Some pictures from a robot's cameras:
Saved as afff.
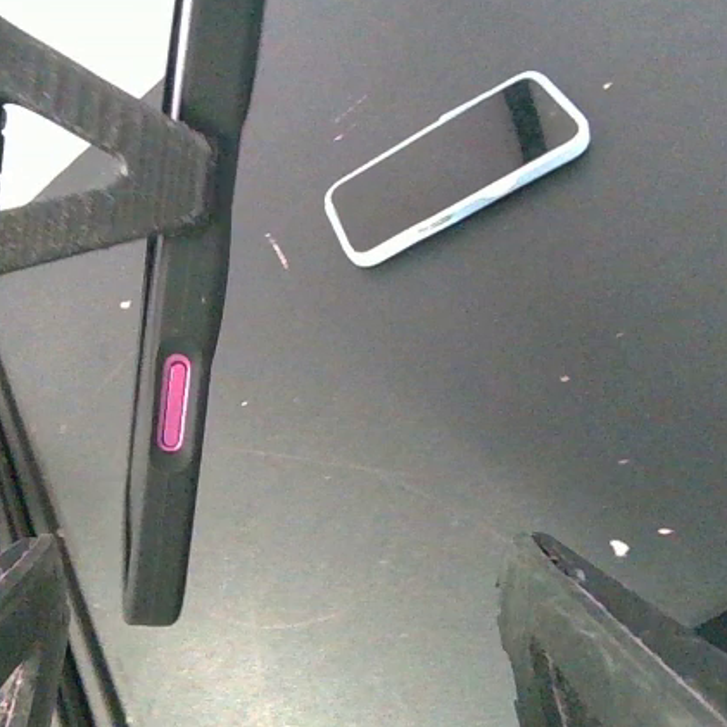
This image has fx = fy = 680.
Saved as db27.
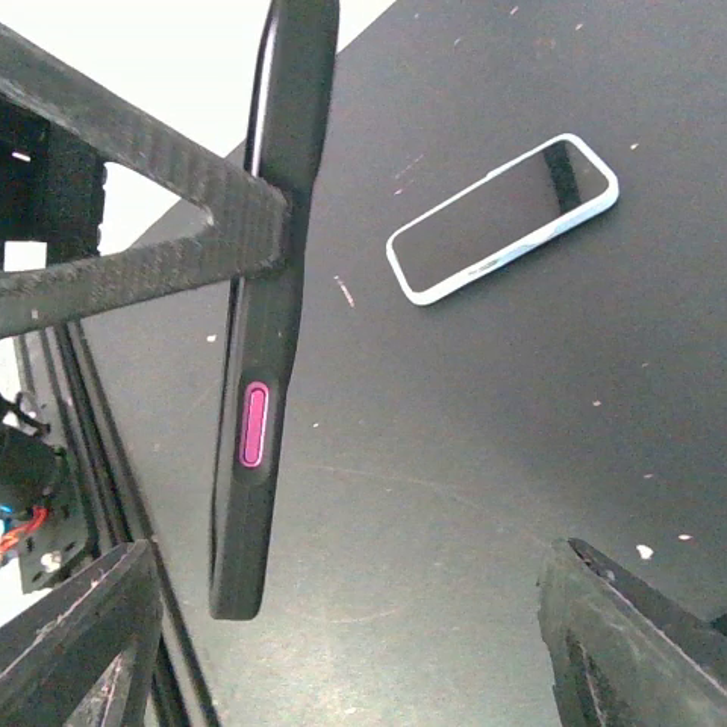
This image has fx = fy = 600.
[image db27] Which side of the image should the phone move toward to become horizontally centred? left
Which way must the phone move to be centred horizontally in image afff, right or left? left
